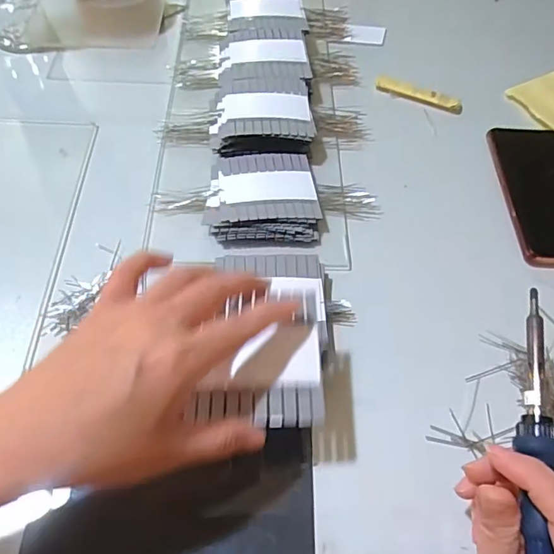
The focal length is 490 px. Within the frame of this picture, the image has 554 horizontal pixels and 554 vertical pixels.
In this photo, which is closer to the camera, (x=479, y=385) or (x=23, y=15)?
(x=479, y=385)

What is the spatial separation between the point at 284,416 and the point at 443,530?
0.423ft

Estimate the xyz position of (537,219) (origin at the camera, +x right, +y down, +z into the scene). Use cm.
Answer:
(22.9, -5.0, 43.2)

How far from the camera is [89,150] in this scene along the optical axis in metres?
0.457

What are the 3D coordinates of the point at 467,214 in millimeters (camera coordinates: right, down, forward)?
(171, -56, 441)

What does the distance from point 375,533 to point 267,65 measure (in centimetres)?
42.2

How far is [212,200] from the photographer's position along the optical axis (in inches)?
16.40

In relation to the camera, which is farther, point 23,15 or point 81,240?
point 23,15

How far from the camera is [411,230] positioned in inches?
17.07

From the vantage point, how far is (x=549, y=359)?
365 millimetres

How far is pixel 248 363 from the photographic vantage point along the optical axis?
0.947ft

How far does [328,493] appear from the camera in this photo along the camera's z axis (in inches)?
12.33

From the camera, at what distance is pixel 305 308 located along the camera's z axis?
30.4 cm

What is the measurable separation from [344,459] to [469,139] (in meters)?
0.343

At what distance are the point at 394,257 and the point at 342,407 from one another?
0.464ft

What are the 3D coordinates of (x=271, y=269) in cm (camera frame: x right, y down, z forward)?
(-0.4, -0.6, 37.4)

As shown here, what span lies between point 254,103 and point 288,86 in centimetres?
4.3

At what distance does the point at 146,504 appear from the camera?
34.3cm

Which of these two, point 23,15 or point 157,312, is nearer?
point 157,312

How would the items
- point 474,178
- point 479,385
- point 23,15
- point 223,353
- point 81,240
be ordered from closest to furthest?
point 223,353 < point 479,385 < point 81,240 < point 474,178 < point 23,15

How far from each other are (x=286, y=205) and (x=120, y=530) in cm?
27.0

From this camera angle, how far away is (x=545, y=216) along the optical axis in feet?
1.428

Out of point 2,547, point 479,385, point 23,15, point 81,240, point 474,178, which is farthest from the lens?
point 23,15
